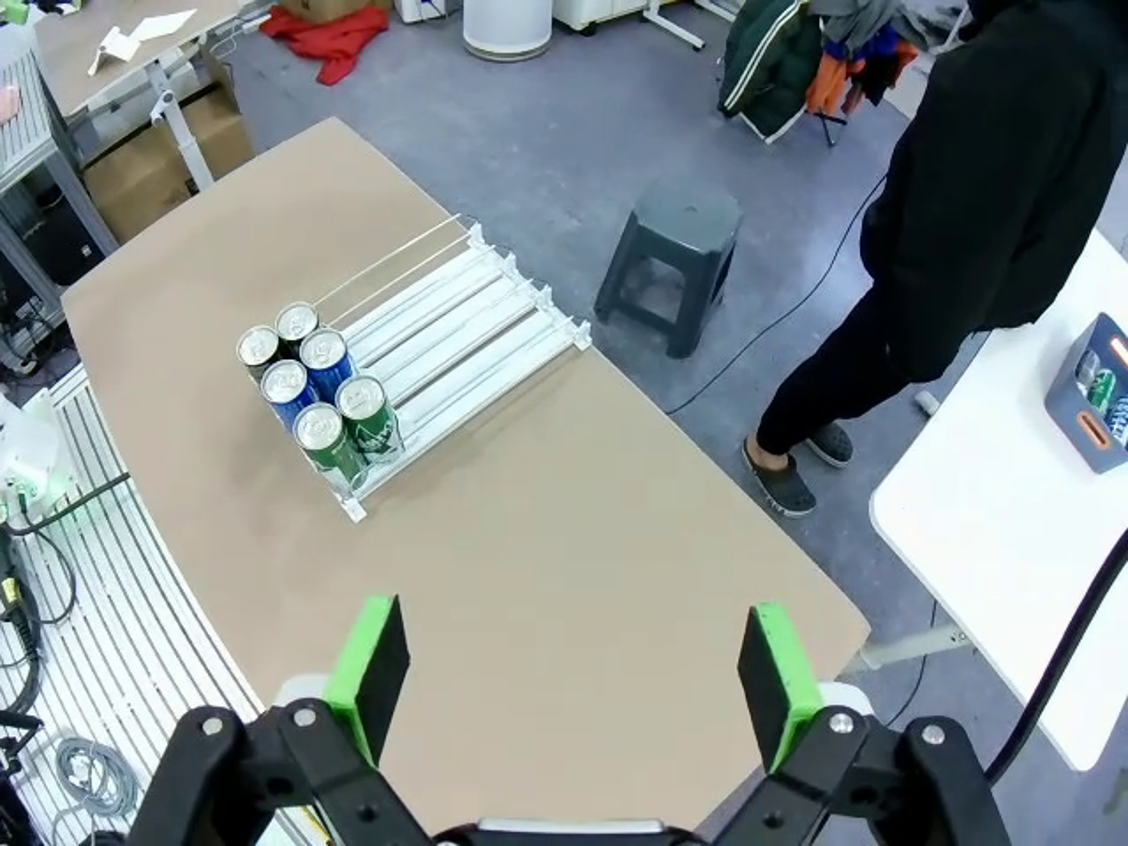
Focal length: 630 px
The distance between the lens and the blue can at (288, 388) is 61.8 centimeters.
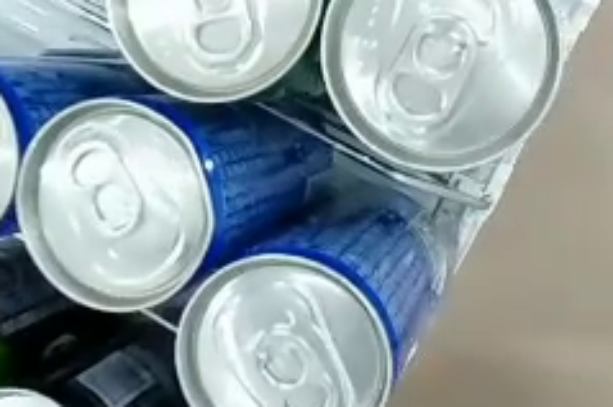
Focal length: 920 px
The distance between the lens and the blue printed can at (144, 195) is 21.7 centimeters.
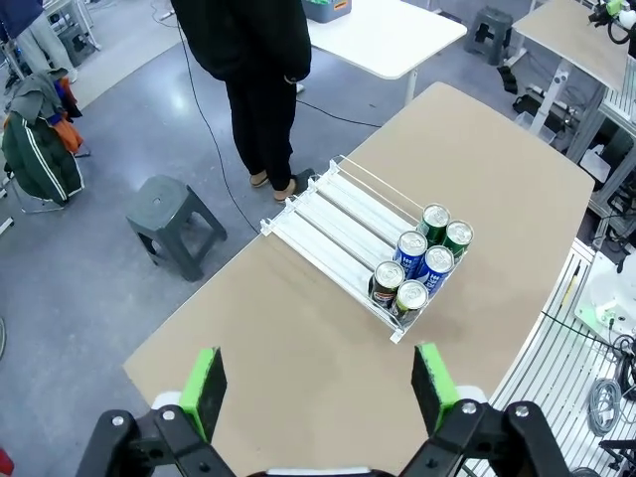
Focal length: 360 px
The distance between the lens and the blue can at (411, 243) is 60.2 centimeters.
